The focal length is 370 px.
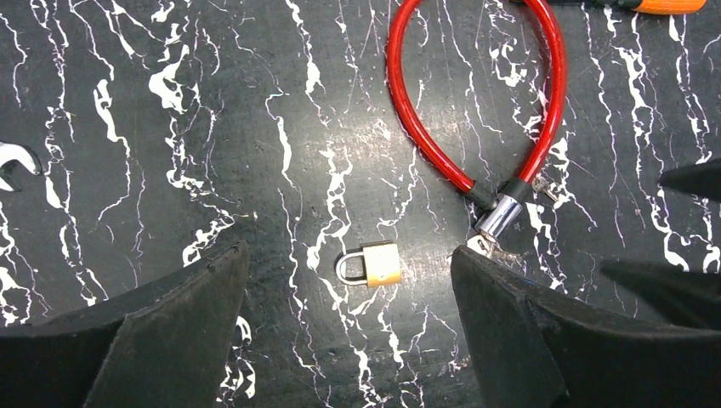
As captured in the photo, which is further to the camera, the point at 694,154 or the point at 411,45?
the point at 694,154

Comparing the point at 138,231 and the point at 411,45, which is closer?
the point at 138,231

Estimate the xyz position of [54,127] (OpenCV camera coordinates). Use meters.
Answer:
(-0.250, -0.067, 0.304)

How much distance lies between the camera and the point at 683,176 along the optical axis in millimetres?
263

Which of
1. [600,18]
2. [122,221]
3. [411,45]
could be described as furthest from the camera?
[600,18]

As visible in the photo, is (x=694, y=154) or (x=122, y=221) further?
(x=694, y=154)

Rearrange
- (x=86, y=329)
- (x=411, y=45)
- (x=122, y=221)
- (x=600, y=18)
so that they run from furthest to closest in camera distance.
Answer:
(x=600, y=18), (x=411, y=45), (x=122, y=221), (x=86, y=329)

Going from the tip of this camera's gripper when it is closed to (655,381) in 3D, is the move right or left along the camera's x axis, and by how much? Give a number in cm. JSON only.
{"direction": "right", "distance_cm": 4.6}

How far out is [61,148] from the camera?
305mm

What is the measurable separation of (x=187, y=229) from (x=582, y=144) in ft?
1.262

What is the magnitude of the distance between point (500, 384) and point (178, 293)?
89 mm

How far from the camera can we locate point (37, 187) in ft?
0.997

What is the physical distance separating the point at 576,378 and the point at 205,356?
0.313 ft

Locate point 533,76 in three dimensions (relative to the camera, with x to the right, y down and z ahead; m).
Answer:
(0.174, -0.127, 0.353)

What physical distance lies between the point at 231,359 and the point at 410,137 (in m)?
0.259

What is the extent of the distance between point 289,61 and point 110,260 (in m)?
0.232

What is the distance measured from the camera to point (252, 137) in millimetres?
324

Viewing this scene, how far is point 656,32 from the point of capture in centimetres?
36.7

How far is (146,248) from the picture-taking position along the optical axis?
31.7cm

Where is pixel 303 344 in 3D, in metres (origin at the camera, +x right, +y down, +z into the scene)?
(-0.047, 0.126, 0.337)

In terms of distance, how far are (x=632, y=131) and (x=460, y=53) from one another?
19.6 centimetres

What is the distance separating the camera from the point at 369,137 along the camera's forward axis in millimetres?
336

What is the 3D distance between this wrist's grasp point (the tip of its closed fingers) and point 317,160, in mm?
194

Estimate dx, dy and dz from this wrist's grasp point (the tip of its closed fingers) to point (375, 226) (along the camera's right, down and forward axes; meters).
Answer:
(0.022, 0.000, 0.191)

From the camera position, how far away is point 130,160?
0.312 metres

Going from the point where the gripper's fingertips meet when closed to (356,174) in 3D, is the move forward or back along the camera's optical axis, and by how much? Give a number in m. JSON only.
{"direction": "forward", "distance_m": 0.187}

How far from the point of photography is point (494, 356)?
0.343 ft
